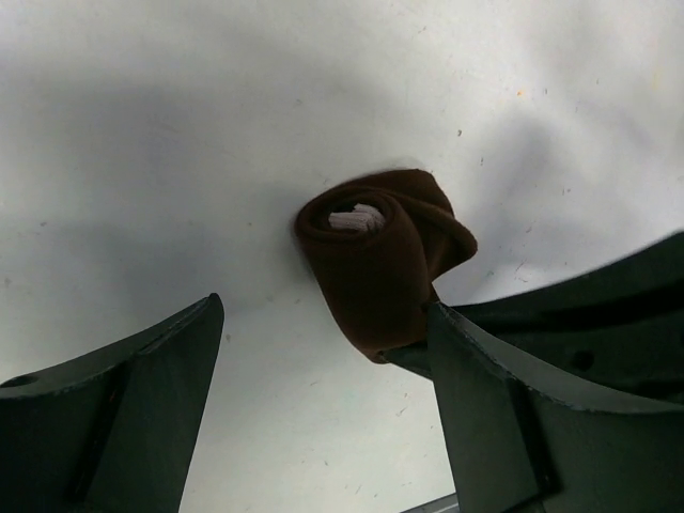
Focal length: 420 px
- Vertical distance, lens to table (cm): 14.4
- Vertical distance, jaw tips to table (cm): 3.7
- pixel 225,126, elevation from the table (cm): 0.0
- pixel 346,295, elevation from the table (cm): 2.6
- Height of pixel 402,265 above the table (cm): 3.6
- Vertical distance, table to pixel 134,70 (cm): 0.0
